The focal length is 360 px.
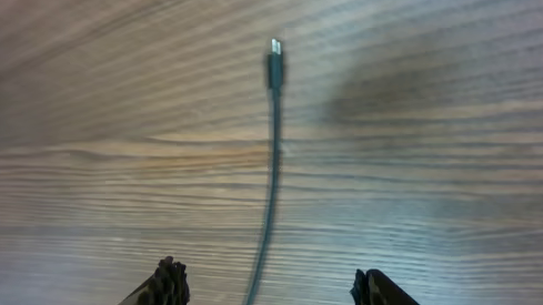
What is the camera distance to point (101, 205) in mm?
294

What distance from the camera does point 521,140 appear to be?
185mm

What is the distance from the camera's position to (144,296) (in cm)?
7.4

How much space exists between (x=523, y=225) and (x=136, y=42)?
260mm

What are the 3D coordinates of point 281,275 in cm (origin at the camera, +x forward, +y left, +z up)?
(25.9, -0.7, -8.9)

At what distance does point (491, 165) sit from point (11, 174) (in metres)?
0.37

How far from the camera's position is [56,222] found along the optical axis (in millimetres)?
317

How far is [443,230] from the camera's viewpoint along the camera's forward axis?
0.21 metres

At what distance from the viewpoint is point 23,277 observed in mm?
357

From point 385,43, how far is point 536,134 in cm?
9.1

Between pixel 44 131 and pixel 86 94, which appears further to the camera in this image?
pixel 44 131

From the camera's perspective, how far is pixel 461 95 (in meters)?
0.19

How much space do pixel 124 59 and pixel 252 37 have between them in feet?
0.31

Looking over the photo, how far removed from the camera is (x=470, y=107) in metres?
0.19

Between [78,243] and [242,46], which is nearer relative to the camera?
[242,46]

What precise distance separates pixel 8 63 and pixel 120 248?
0.17m

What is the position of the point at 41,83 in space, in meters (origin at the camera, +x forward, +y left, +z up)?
(0.275, 0.174, 0.052)

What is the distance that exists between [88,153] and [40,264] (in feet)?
0.47

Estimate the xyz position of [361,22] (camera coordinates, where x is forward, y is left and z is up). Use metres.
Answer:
(0.193, -0.049, 0.070)

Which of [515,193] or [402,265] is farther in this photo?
[402,265]

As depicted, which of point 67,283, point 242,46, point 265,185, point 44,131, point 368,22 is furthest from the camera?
point 67,283

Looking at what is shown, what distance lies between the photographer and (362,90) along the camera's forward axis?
0.20 meters

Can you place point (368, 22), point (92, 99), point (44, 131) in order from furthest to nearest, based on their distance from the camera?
point (44, 131) → point (92, 99) → point (368, 22)
